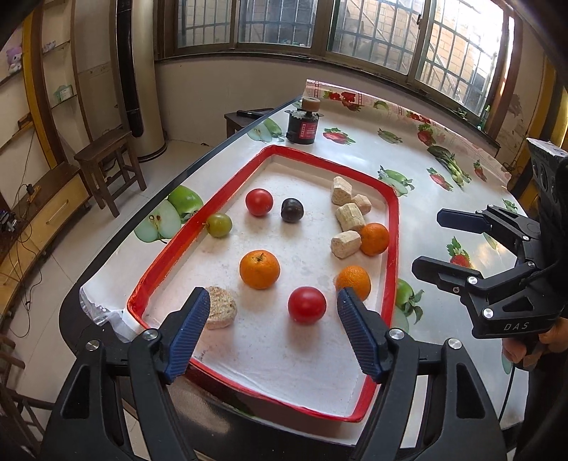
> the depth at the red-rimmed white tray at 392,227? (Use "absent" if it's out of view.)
247 mm
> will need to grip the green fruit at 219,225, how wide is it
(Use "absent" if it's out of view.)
27 mm
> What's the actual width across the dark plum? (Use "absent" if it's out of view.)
26 mm
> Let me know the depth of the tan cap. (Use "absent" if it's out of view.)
346 mm
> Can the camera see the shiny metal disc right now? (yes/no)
No
